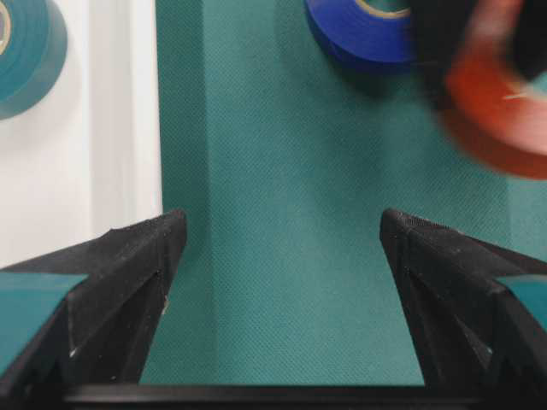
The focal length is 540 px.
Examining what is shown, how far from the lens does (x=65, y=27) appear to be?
0.810 feet

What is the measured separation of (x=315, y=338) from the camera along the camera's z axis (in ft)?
0.759

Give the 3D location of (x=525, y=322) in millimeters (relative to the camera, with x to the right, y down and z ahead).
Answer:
(40, 19, 83)

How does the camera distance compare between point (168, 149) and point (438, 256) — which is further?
point (168, 149)

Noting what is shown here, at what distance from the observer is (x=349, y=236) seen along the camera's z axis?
0.775ft

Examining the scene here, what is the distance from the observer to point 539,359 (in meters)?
0.073

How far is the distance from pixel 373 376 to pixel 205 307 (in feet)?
0.253

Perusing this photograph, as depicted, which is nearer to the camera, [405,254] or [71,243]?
[405,254]

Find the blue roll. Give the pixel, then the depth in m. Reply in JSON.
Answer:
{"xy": [358, 35], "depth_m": 0.228}

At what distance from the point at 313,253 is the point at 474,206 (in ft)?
0.238

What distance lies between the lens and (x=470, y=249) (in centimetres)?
11.6

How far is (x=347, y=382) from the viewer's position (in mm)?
228

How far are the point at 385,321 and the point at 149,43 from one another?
14.6 cm

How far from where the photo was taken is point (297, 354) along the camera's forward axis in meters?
0.231

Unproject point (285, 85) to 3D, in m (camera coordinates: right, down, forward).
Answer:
(0.009, -0.052, 0.246)

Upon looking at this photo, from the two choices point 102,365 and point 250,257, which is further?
point 250,257

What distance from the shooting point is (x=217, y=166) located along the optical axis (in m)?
0.243

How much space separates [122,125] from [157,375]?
0.362 feet
